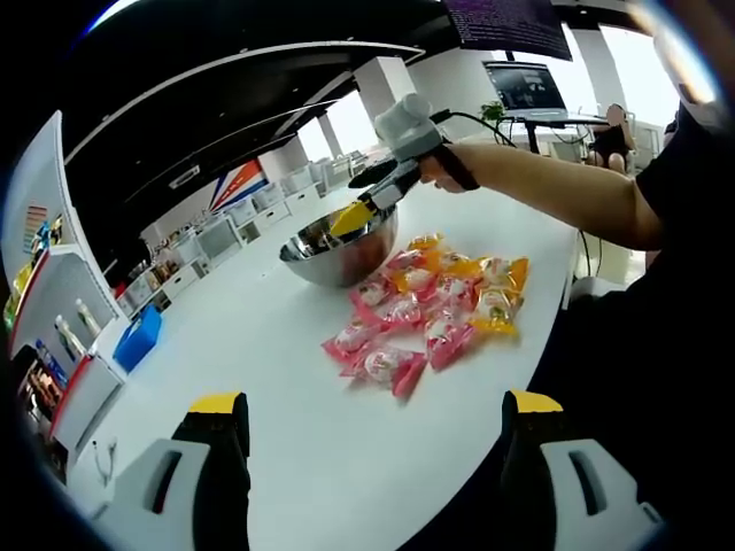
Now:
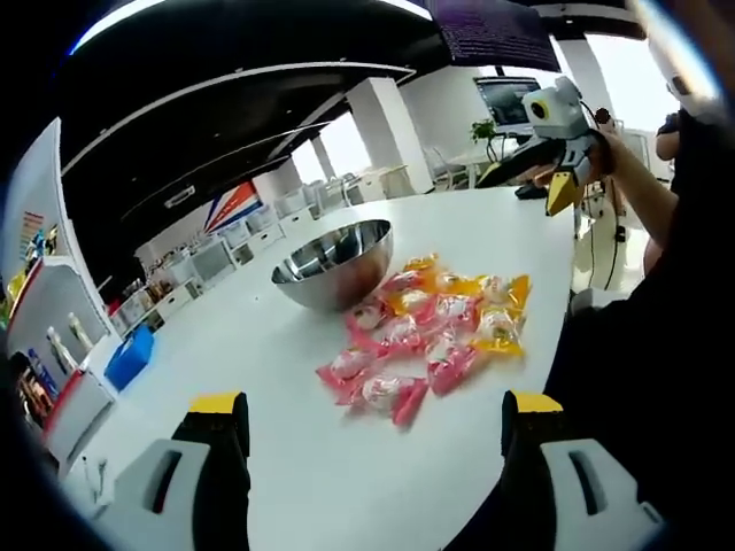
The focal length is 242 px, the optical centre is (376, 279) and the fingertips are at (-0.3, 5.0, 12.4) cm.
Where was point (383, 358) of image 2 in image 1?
[385, 333]
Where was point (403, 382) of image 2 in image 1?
[403, 356]
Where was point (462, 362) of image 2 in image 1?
[459, 338]
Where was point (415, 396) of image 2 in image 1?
[414, 370]
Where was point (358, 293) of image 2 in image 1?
[363, 270]
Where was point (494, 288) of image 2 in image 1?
[493, 270]
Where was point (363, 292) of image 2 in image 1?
[368, 269]
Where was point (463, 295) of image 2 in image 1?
[463, 275]
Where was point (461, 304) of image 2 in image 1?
[460, 284]
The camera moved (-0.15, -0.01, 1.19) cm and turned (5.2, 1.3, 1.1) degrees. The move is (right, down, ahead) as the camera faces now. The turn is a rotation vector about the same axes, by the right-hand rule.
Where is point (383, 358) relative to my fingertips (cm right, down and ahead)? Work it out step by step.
Same point in image 1: (385, 333)
Lens distortion: small
Without the rotation = (385, 333) rotated by (-5.2, -1.3, -1.1) degrees = (381, 356)
Shift in x = 381 − 383 = -2 px, too small to triangulate
Depth ≈ 23.7 cm
Right of the camera ≈ 0.8 cm
Down from the camera ≈ 8.1 cm
Offset = (right, down, depth) − fingertips = (0.8, 8.1, 23.7) − (-0.3, 5.0, 12.4) = (1.1, 3.1, 11.3) cm
Is that point where the fingertips would close? no
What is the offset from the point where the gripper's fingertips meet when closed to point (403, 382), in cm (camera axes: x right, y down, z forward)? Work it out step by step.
Same point in image 1: (403, 356)
Lens distortion: small
Without the rotation = (403, 356) rotated by (-5.2, -1.3, -1.1) degrees = (400, 380)
Shift in x = 400 − 403 = -3 px, too small to triangulate
Depth ≈ 20.0 cm
Right of the camera ≈ 2.4 cm
Down from the camera ≈ 9.2 cm
Offset = (right, down, depth) − fingertips = (2.4, 9.2, 20.0) − (-0.3, 5.0, 12.4) = (2.7, 4.2, 7.6) cm
Is that point where the fingertips would close? no
